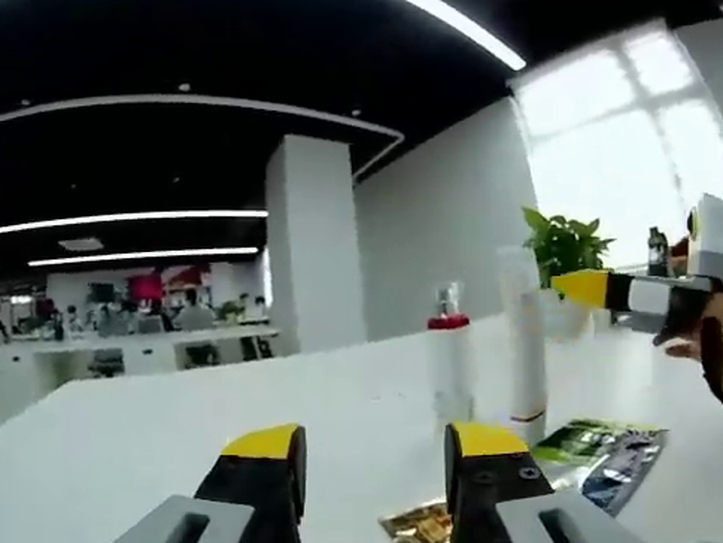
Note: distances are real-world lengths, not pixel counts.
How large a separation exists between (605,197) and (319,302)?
255.8 cm

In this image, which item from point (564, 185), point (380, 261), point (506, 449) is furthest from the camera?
point (380, 261)

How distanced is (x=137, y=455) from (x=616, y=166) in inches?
106.37

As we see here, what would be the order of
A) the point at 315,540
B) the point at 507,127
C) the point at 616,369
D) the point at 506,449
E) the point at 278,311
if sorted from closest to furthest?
1. the point at 506,449
2. the point at 315,540
3. the point at 616,369
4. the point at 507,127
5. the point at 278,311

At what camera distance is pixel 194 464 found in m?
0.261

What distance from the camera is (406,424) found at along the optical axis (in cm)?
36.1

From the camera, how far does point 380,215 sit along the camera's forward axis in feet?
13.116

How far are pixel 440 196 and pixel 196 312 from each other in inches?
125.64

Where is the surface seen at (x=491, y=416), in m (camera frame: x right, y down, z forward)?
(0.160, 0.178, 0.337)

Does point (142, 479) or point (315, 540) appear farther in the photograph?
point (142, 479)

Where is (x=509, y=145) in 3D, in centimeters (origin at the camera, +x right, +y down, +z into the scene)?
(126.8, -109.9, 236.7)

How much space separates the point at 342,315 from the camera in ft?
9.652

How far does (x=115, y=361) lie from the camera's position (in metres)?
1.915

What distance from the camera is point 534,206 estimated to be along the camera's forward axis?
2.223 meters

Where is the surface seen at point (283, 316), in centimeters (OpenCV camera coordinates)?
(-74.7, 43.5, 296.1)

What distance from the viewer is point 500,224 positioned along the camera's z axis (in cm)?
251.4

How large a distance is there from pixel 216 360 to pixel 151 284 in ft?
5.233

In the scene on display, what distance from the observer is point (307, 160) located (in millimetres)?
2975

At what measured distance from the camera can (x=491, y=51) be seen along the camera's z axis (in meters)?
1.730

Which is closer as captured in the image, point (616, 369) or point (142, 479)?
point (142, 479)

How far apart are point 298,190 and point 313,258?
0.674 metres

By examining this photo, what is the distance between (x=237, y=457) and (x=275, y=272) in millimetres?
3183

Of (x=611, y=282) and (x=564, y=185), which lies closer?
(x=611, y=282)
